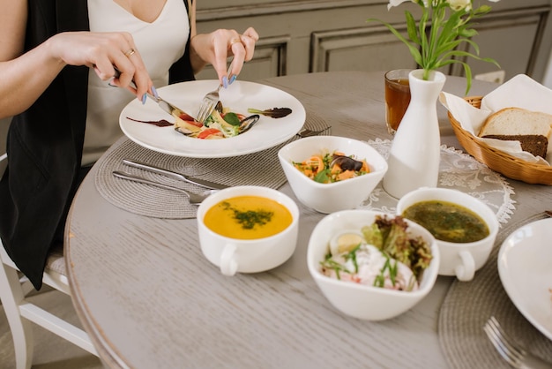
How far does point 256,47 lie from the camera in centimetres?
237

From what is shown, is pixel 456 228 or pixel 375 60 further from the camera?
pixel 375 60

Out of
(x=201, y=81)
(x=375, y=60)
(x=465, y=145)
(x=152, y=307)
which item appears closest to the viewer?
(x=152, y=307)

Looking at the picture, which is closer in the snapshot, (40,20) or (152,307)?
(152,307)

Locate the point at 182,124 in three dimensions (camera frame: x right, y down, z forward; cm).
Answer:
(-22, -14, 108)

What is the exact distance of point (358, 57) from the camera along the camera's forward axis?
2732 millimetres

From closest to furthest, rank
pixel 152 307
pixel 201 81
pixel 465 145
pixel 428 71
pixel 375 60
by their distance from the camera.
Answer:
pixel 152 307, pixel 428 71, pixel 465 145, pixel 201 81, pixel 375 60

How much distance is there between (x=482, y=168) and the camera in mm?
1054

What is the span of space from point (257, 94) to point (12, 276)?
0.85 meters

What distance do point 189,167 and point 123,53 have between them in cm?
27

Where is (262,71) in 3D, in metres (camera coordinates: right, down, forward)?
(-0.07, -0.60, 2.48)

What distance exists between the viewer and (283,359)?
60 cm

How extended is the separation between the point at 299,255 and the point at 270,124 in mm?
439

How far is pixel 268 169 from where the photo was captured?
103 centimetres

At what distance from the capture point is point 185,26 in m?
1.48

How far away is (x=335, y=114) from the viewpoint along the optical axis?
1.29 metres

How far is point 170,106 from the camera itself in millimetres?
1151

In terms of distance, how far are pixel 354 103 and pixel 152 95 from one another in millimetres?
592

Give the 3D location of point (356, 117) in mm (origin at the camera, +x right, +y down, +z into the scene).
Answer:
(221, -183, 1274)

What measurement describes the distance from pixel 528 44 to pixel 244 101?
277 cm

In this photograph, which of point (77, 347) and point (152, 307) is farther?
point (77, 347)

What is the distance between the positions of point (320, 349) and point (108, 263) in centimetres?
37

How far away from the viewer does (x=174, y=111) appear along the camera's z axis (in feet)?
3.75
